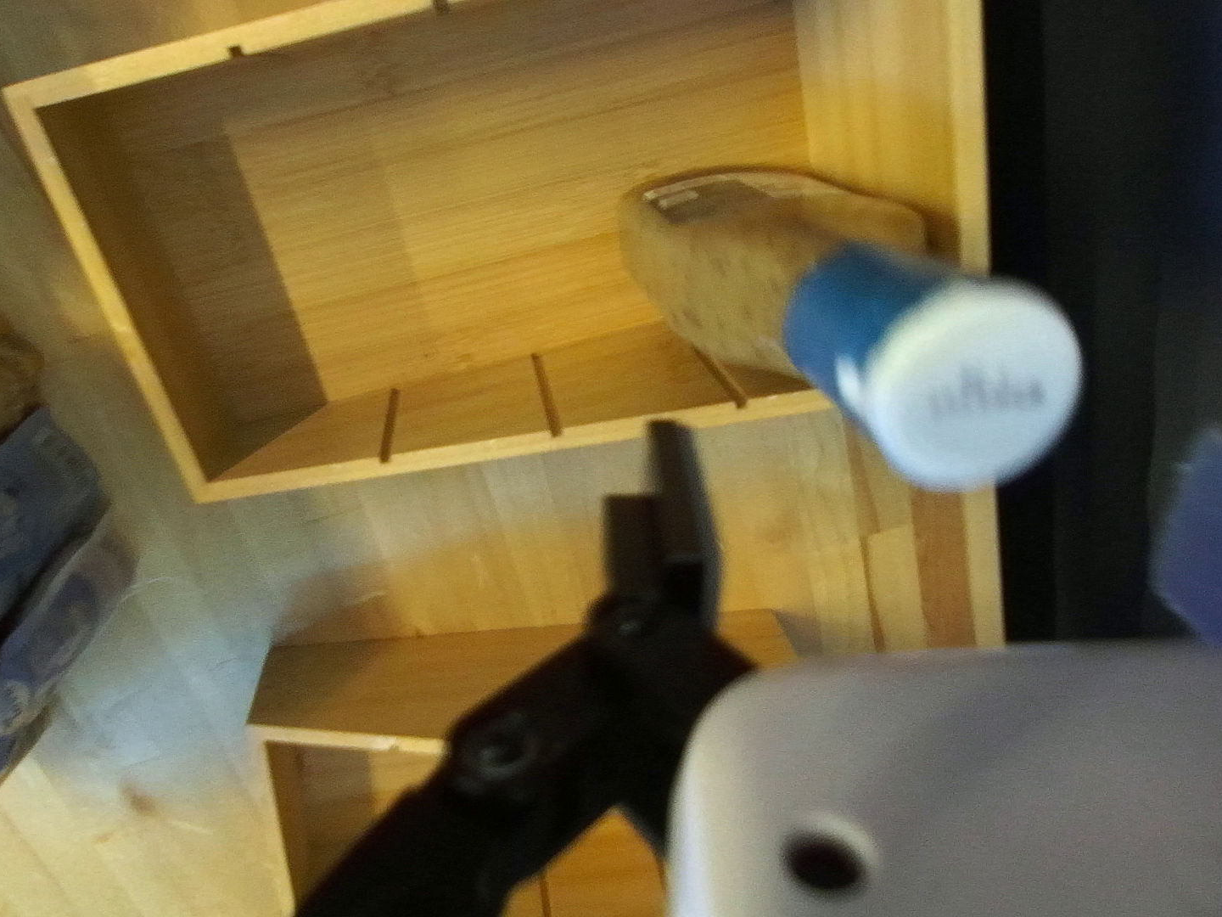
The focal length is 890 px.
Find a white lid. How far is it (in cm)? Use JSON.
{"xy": [963, 386], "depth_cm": 17.2}
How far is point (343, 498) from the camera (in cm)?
40.2
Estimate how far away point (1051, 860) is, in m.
0.07
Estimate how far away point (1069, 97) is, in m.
0.54
